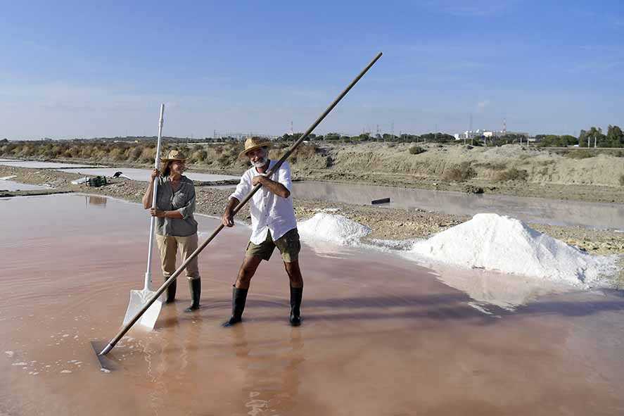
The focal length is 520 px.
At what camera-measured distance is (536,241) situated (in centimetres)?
629

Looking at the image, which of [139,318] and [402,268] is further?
[402,268]

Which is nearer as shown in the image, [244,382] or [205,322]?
[244,382]

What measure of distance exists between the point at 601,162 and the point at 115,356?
2103 cm

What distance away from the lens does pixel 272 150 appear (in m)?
31.4

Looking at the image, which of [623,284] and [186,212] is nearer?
[186,212]

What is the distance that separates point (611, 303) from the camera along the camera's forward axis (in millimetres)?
5008

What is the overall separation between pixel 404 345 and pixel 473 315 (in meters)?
1.03

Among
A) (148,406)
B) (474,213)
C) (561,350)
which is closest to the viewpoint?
(148,406)

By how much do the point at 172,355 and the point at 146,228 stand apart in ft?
18.3

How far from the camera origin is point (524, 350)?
3877mm

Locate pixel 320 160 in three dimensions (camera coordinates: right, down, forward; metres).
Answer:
(0.49, -2.75, 29.88)

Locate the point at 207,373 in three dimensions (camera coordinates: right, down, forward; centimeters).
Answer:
(-69, 109, 343)

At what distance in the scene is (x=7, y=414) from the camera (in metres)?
2.84

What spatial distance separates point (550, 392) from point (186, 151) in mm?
36644

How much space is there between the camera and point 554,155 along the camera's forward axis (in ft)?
76.1

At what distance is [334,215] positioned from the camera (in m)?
8.66

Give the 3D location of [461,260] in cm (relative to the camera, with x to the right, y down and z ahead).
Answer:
(187, 65, 653)

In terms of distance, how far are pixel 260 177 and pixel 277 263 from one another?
2949 millimetres

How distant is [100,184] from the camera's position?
51.3 ft

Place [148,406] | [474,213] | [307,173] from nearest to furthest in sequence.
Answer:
[148,406]
[474,213]
[307,173]

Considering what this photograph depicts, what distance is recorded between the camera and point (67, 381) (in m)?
3.24

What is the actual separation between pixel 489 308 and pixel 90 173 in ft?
70.0
